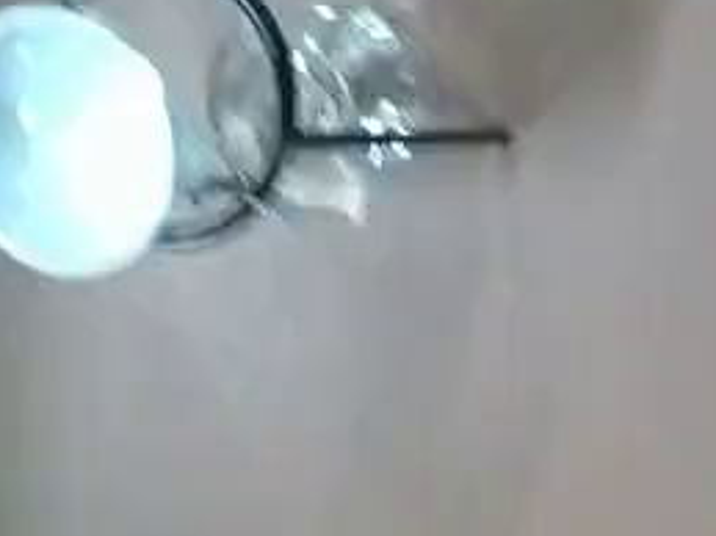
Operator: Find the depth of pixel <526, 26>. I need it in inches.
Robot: Its depth is about 15 inches.
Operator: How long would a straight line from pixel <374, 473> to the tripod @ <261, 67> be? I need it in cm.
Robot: About 17 centimeters apart.
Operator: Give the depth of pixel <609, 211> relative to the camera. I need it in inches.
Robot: 15 inches from the camera.
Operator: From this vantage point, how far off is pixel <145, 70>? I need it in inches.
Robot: I'd estimate 10 inches.
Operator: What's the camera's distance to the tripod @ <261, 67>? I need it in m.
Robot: Roughly 0.43 meters from the viewpoint.
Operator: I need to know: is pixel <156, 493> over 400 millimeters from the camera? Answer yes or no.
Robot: yes
